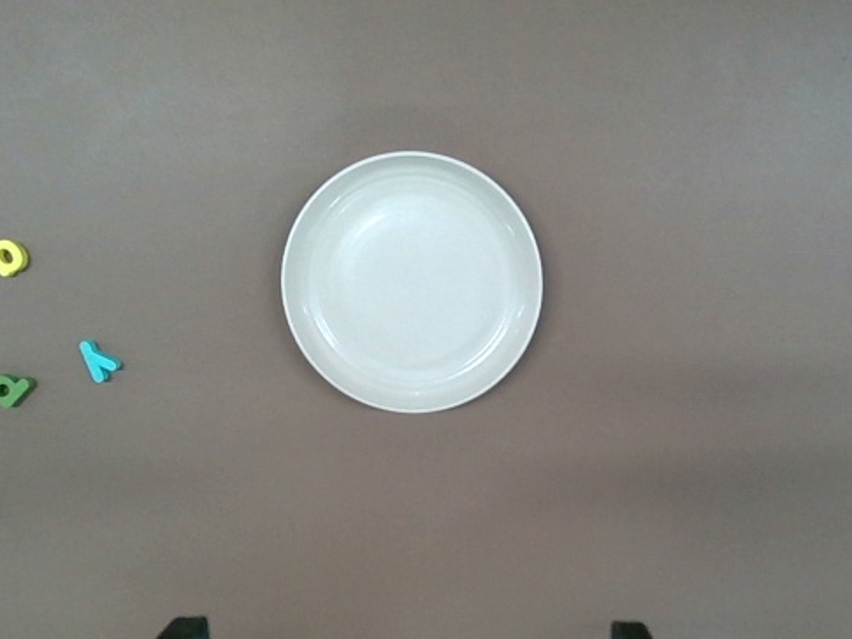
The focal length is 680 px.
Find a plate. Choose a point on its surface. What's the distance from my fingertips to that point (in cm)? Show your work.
Where the fingertips would meet: at (416, 636), depth ≈ 16.4 cm
Plate: at (411, 271), depth ≈ 53.4 cm
Forward = object depth - fingertip depth = 53.4 - 16.4 = 37.0 cm
Right of the fingertips ≈ -2.8 cm
Down from the fingertips ≈ -15.2 cm
Total distance = √(forward² + right² + down²) = √(37.0² + (-2.8)² + (-15.2)²) = 40.1 cm
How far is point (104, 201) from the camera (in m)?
0.521
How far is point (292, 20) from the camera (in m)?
0.491
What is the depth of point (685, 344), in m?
0.556
